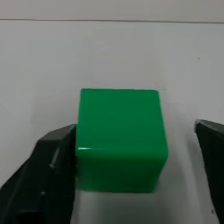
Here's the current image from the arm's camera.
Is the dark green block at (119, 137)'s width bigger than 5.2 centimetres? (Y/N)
N
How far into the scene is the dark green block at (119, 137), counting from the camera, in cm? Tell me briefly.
Maybe 8.4 centimetres.
